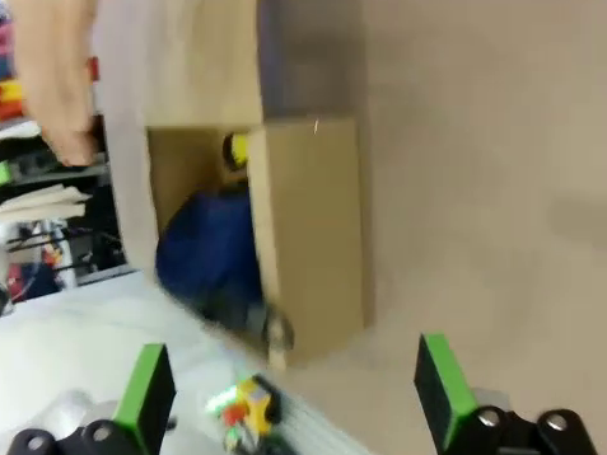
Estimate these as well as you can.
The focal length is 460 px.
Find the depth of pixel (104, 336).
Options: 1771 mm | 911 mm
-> 1771 mm
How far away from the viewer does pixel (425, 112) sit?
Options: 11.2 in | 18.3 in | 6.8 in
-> 11.2 in
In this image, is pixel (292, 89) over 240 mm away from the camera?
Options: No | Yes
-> Yes
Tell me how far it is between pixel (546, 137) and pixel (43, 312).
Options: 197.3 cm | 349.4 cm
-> 197.3 cm
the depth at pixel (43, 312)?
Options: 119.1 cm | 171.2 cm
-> 171.2 cm
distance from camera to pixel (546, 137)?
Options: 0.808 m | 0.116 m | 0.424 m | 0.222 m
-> 0.222 m
